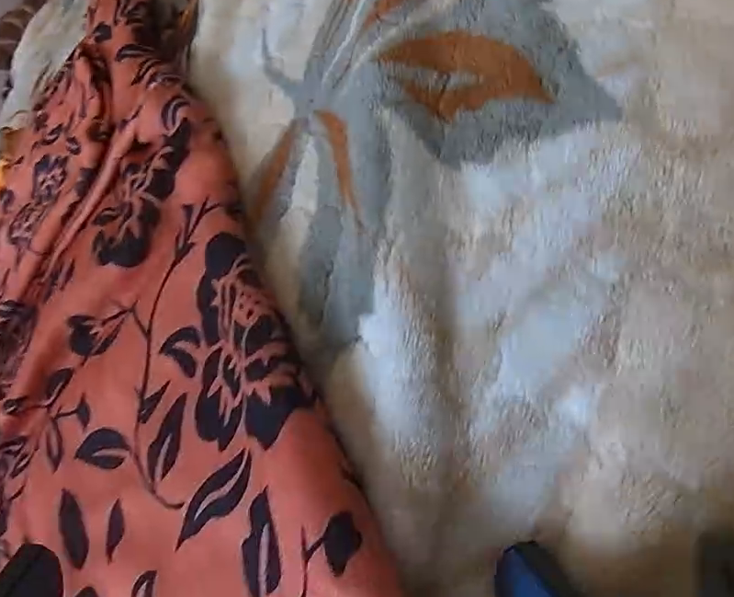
[INFO] the orange cloth located at 153,398 to the blanket located at 631,196 dist (inches): 6.0
[INFO] the blanket located at 631,196-the orange cloth located at 153,398 closer to camera: blanket
[INFO] sensor-to-spot at 614,200 distance (inches): 4.1
